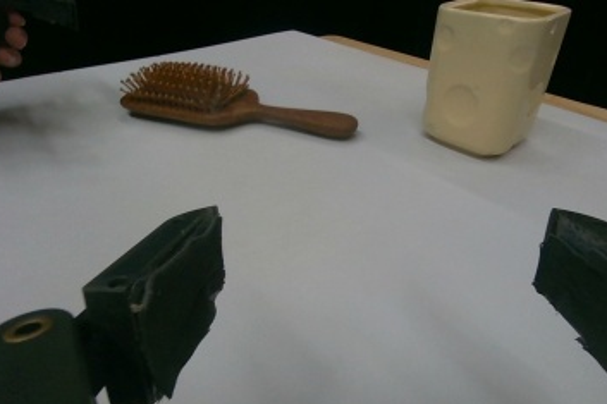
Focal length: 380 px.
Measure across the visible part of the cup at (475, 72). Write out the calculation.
Actual span ~ 9.3 cm
Endpoints: (430, 65), (545, 84)
Apparent span = sqrt((545 - 430)**2 + (84 - 65)**2) = 117 px
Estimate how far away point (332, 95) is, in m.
0.430
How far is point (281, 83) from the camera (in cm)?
45.8
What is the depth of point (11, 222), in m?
0.245
